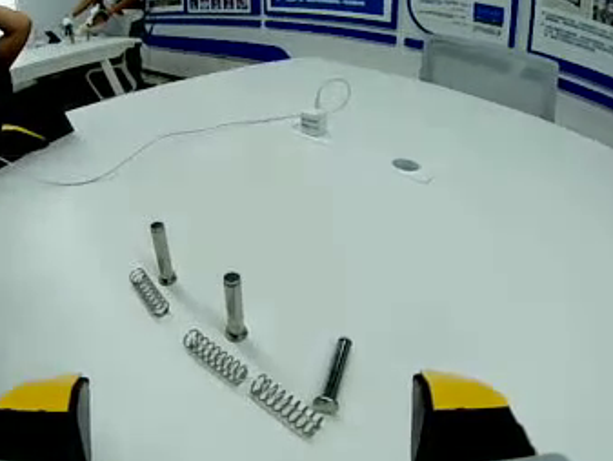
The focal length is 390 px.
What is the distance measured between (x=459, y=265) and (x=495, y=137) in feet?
1.440

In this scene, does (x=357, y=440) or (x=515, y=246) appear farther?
(x=515, y=246)

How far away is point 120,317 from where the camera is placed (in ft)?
0.909

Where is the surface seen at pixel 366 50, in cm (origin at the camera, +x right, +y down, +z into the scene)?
(42.9, -117.7, 232.6)

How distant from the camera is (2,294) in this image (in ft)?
0.896

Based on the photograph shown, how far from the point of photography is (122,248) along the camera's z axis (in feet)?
1.146

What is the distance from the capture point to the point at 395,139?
62.3 cm

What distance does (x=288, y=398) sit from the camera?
236 millimetres

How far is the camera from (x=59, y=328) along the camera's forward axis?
0.843 ft

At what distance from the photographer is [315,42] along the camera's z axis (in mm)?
2562

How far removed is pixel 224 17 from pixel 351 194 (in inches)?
128.26

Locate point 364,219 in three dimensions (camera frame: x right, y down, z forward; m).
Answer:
(0.064, -0.011, 0.417)

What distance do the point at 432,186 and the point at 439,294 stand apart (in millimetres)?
204

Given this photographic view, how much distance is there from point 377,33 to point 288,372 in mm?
2422

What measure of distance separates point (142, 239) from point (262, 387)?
0.207 m

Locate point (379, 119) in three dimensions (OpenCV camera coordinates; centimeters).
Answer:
(14.2, -20.8, 70.1)

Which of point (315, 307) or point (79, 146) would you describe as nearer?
point (315, 307)

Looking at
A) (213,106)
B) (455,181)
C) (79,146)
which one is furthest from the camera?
(213,106)

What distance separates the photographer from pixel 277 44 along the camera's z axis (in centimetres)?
279.9

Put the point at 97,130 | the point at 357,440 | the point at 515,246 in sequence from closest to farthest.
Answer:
1. the point at 357,440
2. the point at 515,246
3. the point at 97,130

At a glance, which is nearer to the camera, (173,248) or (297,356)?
(297,356)

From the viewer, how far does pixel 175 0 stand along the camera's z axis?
334.5cm

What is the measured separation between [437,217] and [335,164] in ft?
0.550
